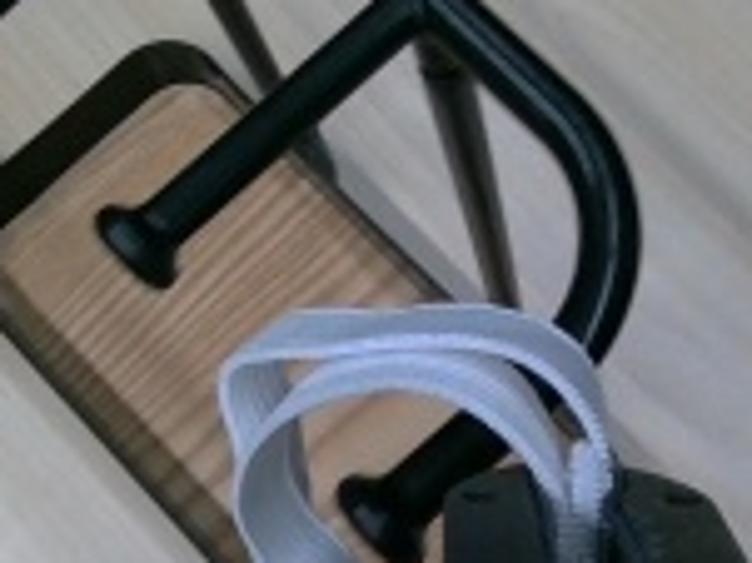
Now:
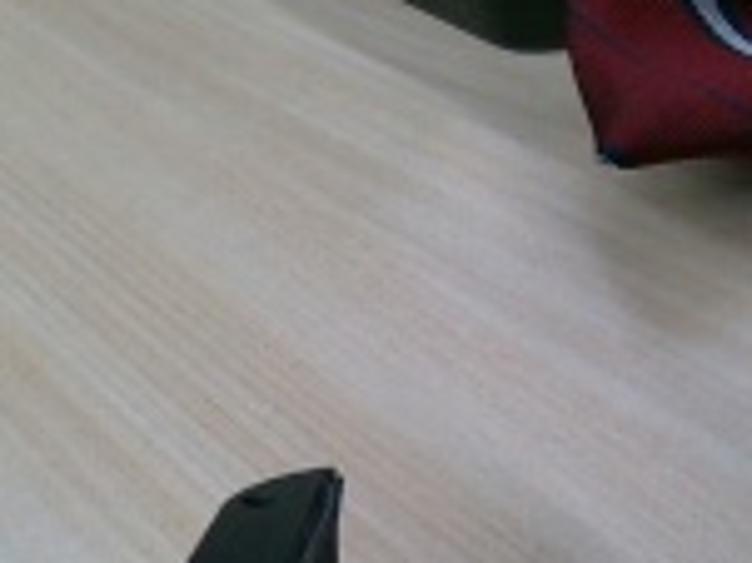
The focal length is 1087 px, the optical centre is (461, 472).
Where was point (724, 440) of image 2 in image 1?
out of view
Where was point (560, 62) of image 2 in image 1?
out of view
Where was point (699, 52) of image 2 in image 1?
out of view
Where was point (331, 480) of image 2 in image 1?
on the gripper
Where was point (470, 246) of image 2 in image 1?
out of view
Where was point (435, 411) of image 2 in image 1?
out of view
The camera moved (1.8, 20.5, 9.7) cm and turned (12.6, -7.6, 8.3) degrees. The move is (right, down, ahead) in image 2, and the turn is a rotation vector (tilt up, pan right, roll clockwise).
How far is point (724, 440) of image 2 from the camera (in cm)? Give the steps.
Same point in image 1: out of view, so can't triangulate
Estimated depth ≈ 15.3 cm
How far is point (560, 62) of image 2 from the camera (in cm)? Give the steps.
Same point in image 1: out of view, so can't triangulate
Estimated depth ≈ 18.6 cm
